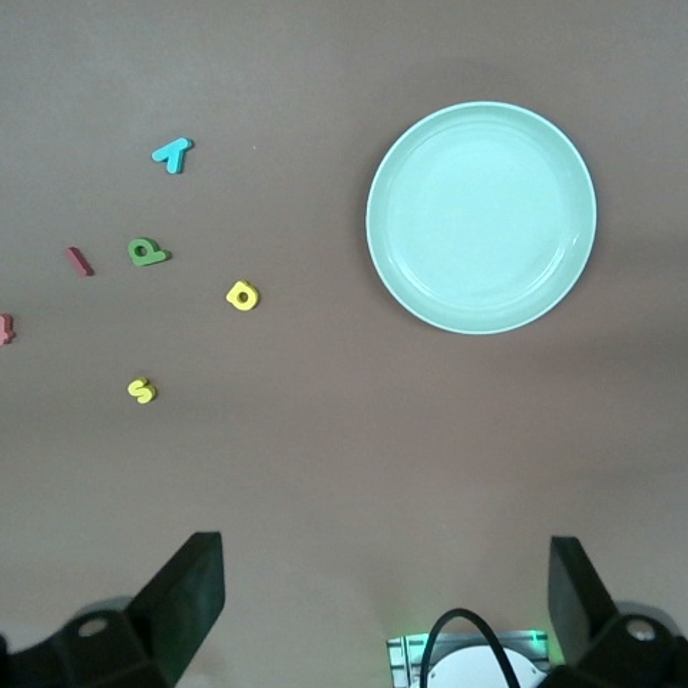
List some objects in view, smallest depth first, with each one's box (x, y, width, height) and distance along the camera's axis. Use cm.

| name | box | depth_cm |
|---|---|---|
| turquoise plate | [367, 102, 229, 232] | 49.5 |
| yellow letter | [225, 281, 34, 30] | 52.9 |
| yellow letter | [128, 377, 28, 27] | 55.5 |

